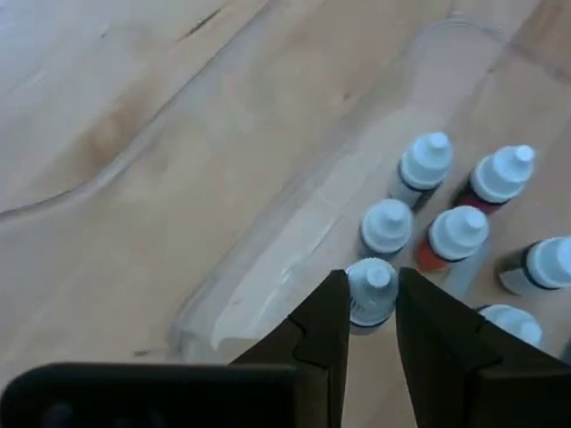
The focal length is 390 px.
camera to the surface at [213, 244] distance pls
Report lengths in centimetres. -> ~17.7cm
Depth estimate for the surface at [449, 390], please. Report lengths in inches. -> ~2.5in
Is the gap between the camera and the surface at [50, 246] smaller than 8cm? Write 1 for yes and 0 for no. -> 0
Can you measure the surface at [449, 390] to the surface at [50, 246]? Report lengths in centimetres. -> ~18.2cm
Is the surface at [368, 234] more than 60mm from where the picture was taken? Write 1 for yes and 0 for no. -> 1
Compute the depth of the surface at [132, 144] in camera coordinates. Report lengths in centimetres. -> ~19.6cm
